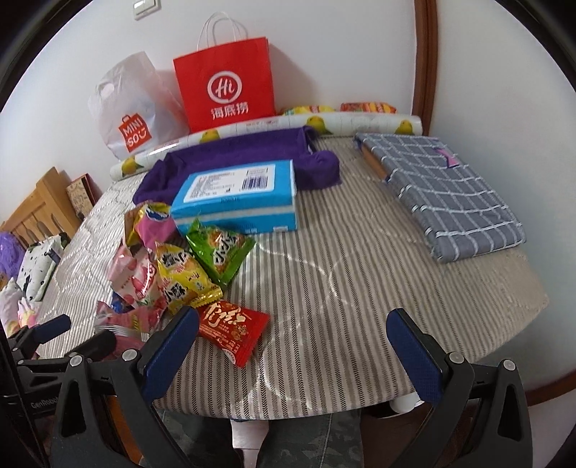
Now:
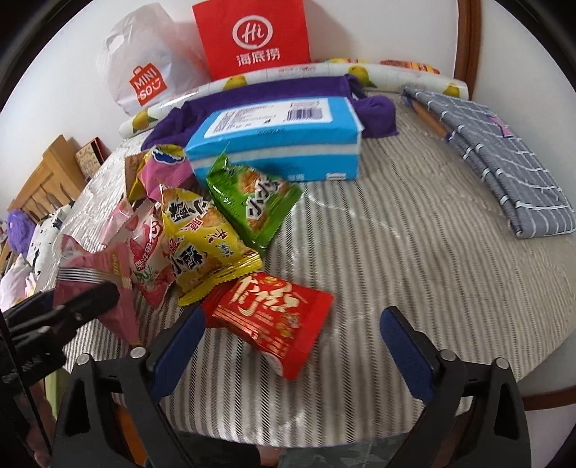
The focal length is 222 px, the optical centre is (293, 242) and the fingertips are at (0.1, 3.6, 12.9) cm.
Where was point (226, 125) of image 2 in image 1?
[199, 192]
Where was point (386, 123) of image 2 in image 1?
[330, 175]
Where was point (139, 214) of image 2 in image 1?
[138, 258]
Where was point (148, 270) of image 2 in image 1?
[147, 299]
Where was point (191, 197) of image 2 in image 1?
[176, 250]
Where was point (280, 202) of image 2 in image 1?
[238, 252]
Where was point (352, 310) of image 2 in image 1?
[284, 325]
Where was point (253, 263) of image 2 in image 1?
[217, 294]
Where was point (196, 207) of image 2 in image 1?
[179, 257]
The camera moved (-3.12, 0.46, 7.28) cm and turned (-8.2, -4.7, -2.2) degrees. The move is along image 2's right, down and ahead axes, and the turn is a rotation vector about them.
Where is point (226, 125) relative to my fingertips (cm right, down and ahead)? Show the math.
In image 1: (199, 192)
Lens distortion: too large to triangulate
Depth by eye ≈ 17.7 cm
Right of the camera ≈ -6.1 cm
Down from the camera ≈ -10.8 cm
Offset = (right, down, depth) - fingertips = (-6.1, -10.8, 17.7) - (0.1, 3.6, 12.9) = (-6.2, -14.4, 4.8) cm
Between the fingers? no
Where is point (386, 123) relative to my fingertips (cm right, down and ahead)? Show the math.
In image 1: (330, 175)
Lens distortion: too large to triangulate
Depth by eye ≈ 23.5 cm
Right of the camera ≈ 11.9 cm
Down from the camera ≈ -15.2 cm
Offset = (right, down, depth) - fingertips = (11.9, -15.2, 23.5) - (0.1, 3.6, 12.9) = (11.8, -18.8, 10.6) cm
Between the fingers? no
